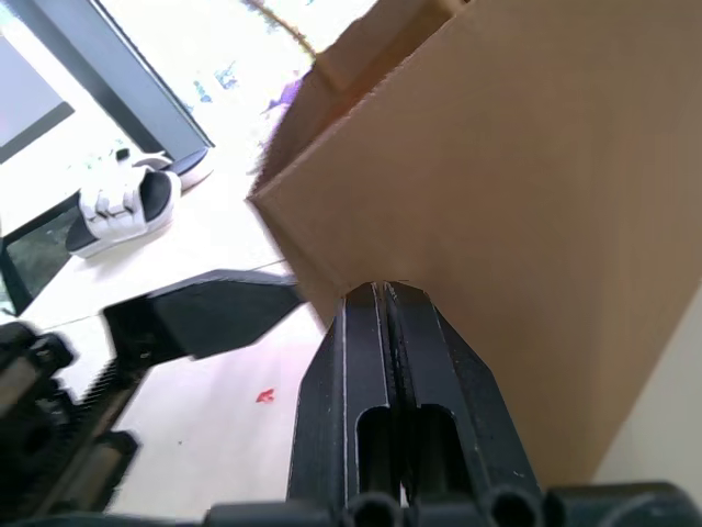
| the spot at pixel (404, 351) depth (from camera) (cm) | 7.1 |
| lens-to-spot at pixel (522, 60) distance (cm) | 10.2 |
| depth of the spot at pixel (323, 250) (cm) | 9.6 |
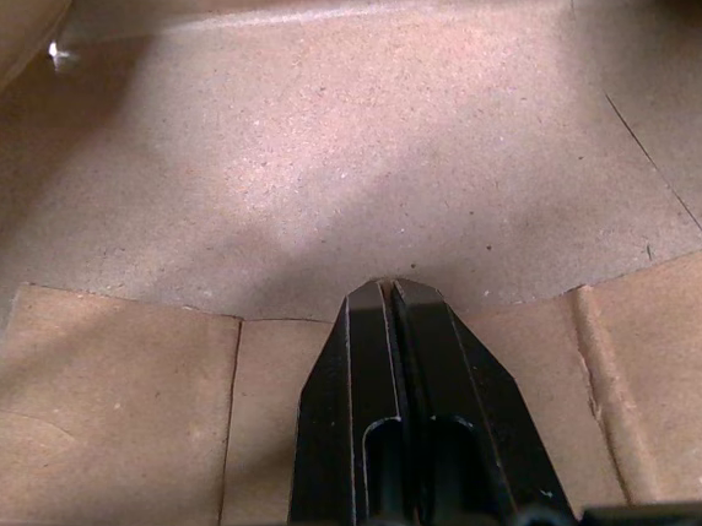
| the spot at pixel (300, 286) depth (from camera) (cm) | 10.7 |
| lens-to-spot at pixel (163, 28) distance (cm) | 12.8 |
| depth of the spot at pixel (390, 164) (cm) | 11.8 |
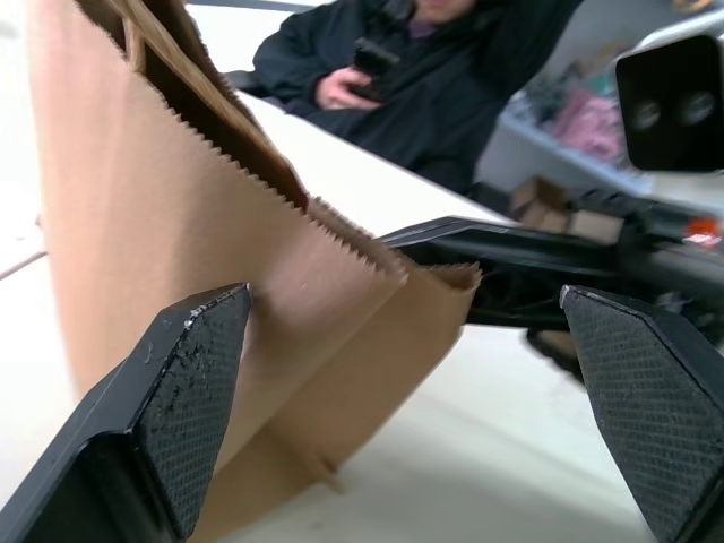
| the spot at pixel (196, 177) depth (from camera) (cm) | 8.2 |
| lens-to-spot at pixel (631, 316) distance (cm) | 7.8 |
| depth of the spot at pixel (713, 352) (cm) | 6.8 |
